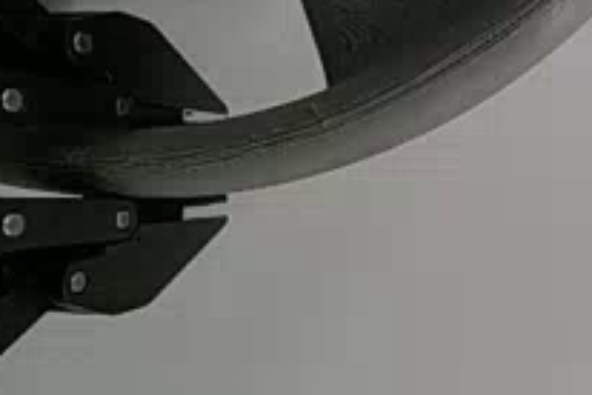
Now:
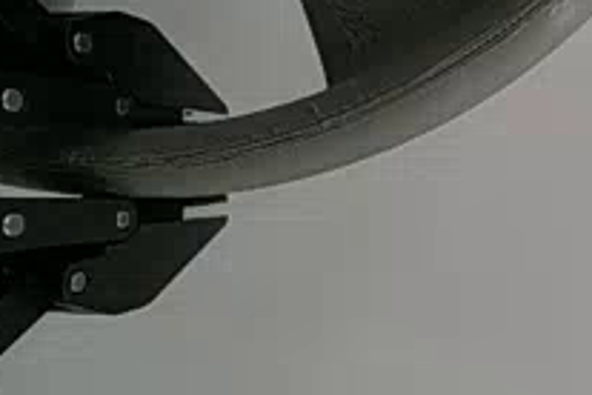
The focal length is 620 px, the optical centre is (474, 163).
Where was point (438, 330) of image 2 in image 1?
[432, 350]
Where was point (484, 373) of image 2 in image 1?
[474, 391]
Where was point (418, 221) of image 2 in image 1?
[415, 248]
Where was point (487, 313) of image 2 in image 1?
[478, 335]
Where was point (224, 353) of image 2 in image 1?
[231, 369]
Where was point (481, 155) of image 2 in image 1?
[475, 188]
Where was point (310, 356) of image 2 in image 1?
[311, 373]
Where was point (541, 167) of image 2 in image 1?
[531, 199]
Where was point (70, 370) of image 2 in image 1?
[86, 382]
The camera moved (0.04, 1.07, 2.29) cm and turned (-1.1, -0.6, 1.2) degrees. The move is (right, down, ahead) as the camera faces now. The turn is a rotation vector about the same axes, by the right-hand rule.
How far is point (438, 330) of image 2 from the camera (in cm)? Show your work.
Match in image 1: (432, 350)
Lens distortion: small
With the camera's turn undone = (432, 350) rotated by (1.1, 0.6, -1.2) degrees = (443, 338)
Disparity in y = 338 - 330 = 8 px, too small to triangulate
Depth ≈ 29.9 cm
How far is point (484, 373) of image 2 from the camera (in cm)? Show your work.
Match in image 1: (474, 391)
Lens distortion: small
With the camera's turn undone = (474, 391) rotated by (1.1, 0.6, -1.2) degrees = (485, 377)
Disparity in y = 377 - 373 = 4 px, too small to triangulate
Depth ≈ 30.1 cm
